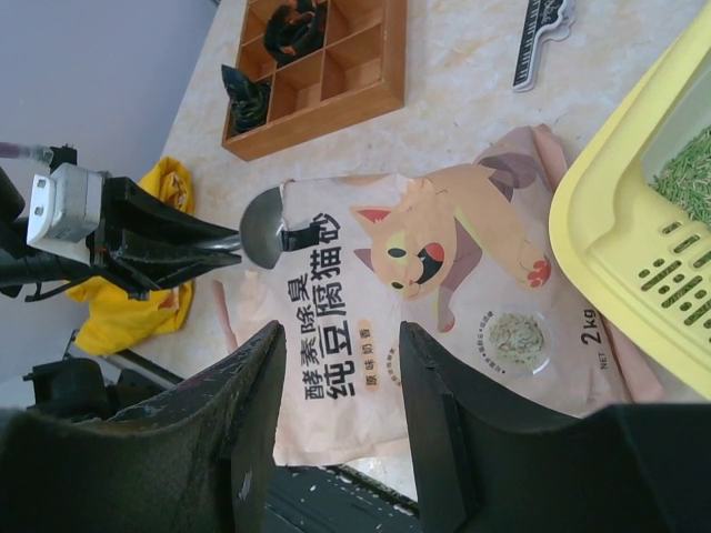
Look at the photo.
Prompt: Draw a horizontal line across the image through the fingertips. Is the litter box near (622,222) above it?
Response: yes

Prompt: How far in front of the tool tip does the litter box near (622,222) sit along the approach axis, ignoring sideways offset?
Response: 10.3 cm

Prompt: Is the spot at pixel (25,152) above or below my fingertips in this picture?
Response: above

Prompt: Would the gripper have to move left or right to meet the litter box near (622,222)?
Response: right

